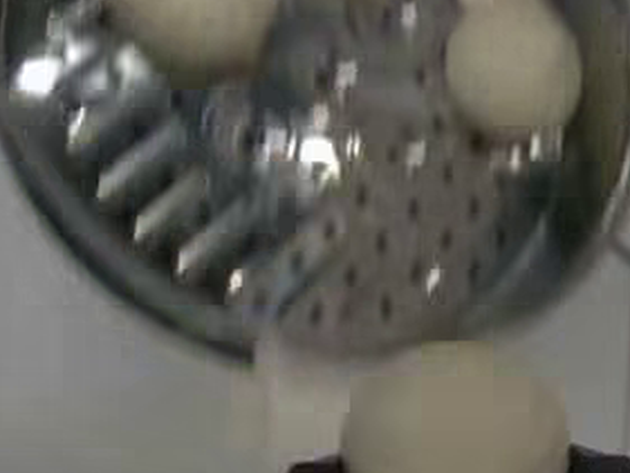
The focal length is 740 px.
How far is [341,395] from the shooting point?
0.286m

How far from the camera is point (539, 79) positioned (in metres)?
0.364

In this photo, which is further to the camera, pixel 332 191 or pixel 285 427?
pixel 332 191

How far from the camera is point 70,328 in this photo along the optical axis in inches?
18.37

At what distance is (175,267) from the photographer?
336 millimetres

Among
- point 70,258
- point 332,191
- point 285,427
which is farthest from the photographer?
point 332,191

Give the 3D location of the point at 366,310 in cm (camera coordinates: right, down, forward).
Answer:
(2.6, 3.6, 35.7)

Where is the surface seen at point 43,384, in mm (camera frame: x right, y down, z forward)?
(-157, 88, 456)

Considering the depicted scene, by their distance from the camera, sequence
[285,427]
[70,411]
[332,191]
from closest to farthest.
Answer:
1. [285,427]
2. [332,191]
3. [70,411]

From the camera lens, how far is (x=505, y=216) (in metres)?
0.388

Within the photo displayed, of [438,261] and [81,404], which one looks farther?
[81,404]

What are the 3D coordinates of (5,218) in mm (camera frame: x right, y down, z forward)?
(-181, -9, 473)

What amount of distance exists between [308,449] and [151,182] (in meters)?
0.138

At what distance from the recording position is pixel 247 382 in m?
0.483

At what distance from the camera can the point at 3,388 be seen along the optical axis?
450 mm

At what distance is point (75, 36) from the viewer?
1.152 feet

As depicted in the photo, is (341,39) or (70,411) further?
(70,411)

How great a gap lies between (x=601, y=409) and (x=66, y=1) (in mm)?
443

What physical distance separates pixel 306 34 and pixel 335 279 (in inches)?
4.82

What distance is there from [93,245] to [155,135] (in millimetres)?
60

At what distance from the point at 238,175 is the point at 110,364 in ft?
0.585

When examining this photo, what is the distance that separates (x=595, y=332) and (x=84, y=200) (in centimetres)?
39.4

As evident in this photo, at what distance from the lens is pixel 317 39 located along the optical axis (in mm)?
380
